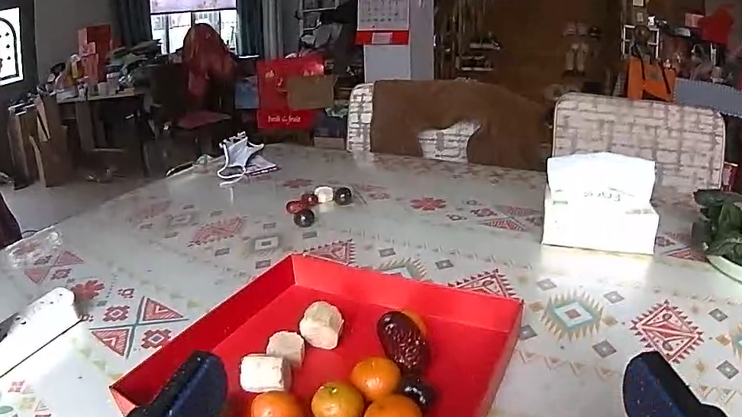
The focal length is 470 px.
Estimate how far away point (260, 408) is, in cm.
26.3
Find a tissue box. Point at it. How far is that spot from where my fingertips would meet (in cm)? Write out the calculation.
Where the fingertips would meet: at (426, 339), depth ≈ 13.1 cm
Tissue box: at (609, 221), depth ≈ 51.0 cm
Ahead = object depth - fingertip depth = 51.0 - 13.1 = 37.9 cm
Right of the fingertips ≈ 20.9 cm
Down from the fingertips ≈ -3.0 cm
Distance = sqrt(ahead^2 + right^2 + down^2) = sqrt(37.9^2 + 20.9^2 + (-3.0)^2) = 43.4 cm
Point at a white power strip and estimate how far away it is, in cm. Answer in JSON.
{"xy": [49, 317], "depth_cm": 34.2}
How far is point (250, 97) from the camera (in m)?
3.55
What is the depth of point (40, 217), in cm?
251.3
